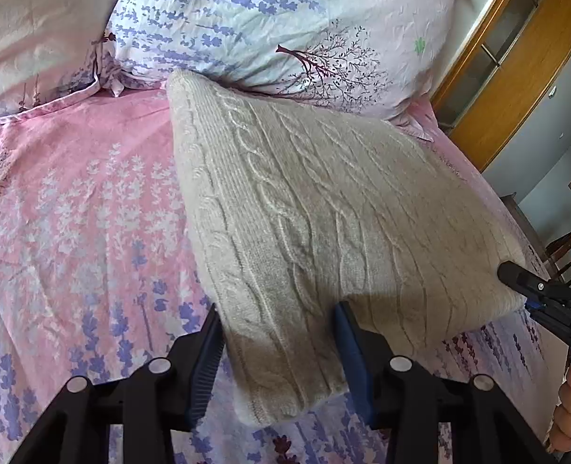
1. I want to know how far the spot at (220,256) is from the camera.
10.5 cm
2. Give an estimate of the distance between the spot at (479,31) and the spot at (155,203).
79.1 cm
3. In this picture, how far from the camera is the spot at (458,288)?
15.2 cm
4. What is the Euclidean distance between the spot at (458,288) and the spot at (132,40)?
29.9 cm
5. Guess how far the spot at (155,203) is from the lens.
15.5 cm
